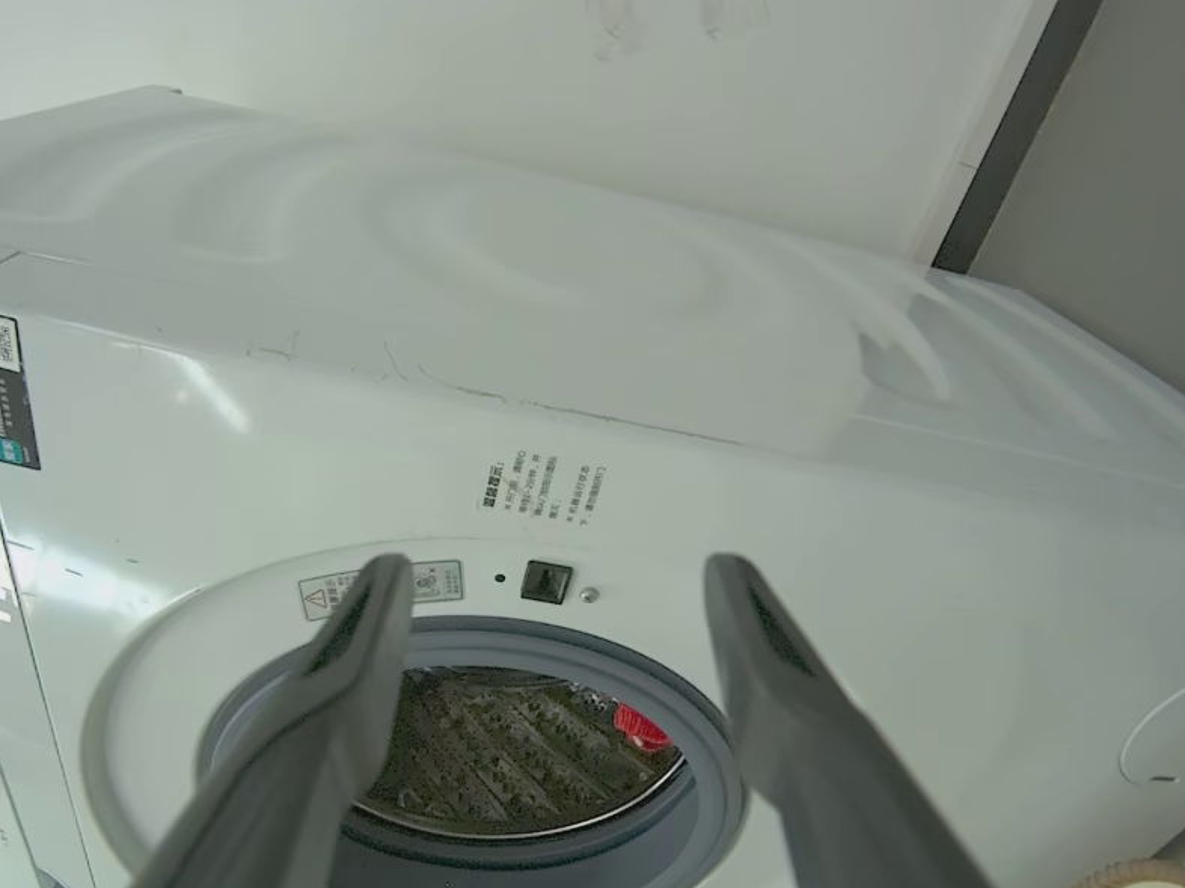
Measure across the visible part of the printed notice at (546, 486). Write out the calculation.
Actual size ~ 4.8 cm
Edges: (486, 477), (601, 496)
Apparent size = sqrt((601 - 486)**2 + (496 - 477)**2) = 117 px
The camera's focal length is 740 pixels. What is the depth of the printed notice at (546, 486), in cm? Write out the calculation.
Distance from the camera = focal length * actual size / apparent size = 740 * 4.8 / 117 = 30.4 cm
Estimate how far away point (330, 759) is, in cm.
8.1
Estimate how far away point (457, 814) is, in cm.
66.5
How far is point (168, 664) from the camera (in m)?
0.39
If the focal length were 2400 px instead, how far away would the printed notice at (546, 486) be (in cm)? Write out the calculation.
Distance from the camera = focal length * actual size / apparent size = 2400 * 4.8 / 117 = 98.5 cm
